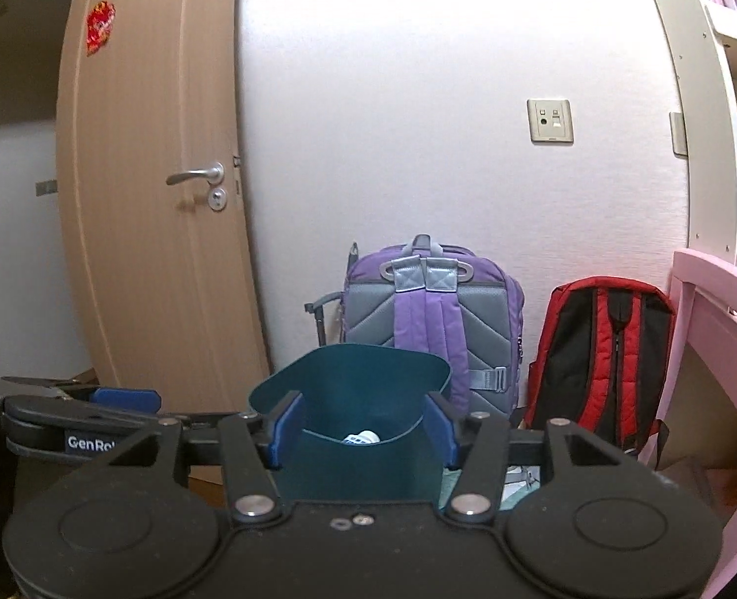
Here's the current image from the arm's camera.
(1) Calculate the distance from the surface at 522,102 to the surface at 628,182.
(A) 25.2 centimeters (B) 52.6 centimeters
Solution: (A)
(2) What's the z-distance of the surface at 164,226 from the camera?
(A) 86.5 centimeters (B) 19.5 centimeters (C) 41.1 centimeters (D) 182.3 centimeters
Solution: (A)
(3) If I'm looking through this camera, how far away is the surface at 545,203?
(A) 116.4 centimeters (B) 62.8 centimeters
Solution: (B)
(4) Which is nearer to us in this shot, the surface at 628,182 or the surface at 263,478?
(A) the surface at 628,182 (B) the surface at 263,478
Solution: (B)
(5) Which is closer: the surface at 619,283, the surface at 133,191?
(A) the surface at 619,283 (B) the surface at 133,191
Solution: (A)
(6) How much distance separates the camera from the surface at 522,102?
(A) 121.4 centimeters (B) 58.6 centimeters
Solution: (B)
